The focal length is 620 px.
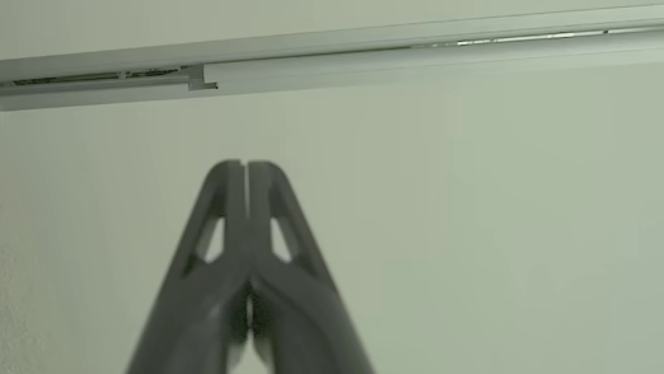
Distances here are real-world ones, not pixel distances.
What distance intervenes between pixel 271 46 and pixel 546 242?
515 millimetres

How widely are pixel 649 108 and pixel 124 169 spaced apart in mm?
688

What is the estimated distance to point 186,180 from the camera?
0.80 m

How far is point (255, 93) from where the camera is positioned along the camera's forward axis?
2.444 ft

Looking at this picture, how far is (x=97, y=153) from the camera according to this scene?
29.76 inches

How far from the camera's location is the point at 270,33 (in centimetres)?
71.8

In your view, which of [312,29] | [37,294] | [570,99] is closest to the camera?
[37,294]

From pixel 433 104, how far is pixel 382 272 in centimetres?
28.0

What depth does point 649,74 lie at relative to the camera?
823mm

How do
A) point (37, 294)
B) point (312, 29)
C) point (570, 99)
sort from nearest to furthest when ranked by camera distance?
point (37, 294) → point (312, 29) → point (570, 99)

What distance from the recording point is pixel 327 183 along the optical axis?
839 mm

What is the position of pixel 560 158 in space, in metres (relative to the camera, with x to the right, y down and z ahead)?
(0.308, -0.042, 0.879)

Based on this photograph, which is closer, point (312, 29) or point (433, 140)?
point (312, 29)

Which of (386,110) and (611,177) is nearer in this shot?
(386,110)

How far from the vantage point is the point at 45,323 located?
1.484 ft

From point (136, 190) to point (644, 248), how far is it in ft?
2.49

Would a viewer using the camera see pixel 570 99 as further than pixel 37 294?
Yes

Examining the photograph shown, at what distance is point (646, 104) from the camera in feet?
2.79

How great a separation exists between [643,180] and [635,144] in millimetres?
66

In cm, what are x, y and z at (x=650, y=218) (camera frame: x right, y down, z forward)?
(46.7, 4.2, 97.1)

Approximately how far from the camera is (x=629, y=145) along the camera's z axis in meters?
0.88

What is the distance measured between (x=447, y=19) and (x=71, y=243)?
569 mm

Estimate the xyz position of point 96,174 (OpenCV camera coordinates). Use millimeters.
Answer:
(-299, -16, 773)
